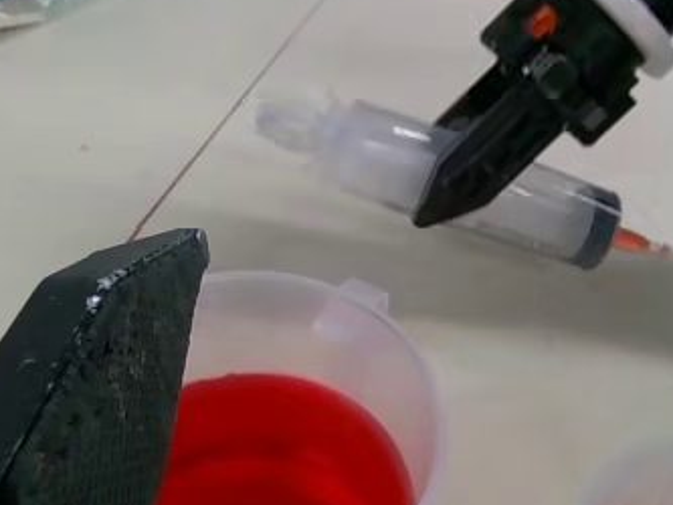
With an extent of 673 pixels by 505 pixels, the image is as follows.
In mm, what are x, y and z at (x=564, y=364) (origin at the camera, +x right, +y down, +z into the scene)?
(93, 46, 323)

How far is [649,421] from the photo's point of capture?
12.01 inches

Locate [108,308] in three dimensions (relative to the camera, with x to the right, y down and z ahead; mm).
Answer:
(-20, 5, 75)

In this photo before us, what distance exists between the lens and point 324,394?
8.27 inches

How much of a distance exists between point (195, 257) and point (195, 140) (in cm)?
35.4

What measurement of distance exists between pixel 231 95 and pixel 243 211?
4.62 inches

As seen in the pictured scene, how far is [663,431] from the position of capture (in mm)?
301

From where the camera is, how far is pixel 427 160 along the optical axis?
310mm

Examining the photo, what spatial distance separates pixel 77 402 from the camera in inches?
2.69

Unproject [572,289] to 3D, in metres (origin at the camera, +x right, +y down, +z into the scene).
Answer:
(0.107, 0.017, 0.356)

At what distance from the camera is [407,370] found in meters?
0.235

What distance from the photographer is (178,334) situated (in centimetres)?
9.3

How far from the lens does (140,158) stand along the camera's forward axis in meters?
0.426

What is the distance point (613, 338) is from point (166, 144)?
25.2cm

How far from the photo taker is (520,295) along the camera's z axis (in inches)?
13.81

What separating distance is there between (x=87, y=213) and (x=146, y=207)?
0.088 feet

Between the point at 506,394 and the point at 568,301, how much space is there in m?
0.064
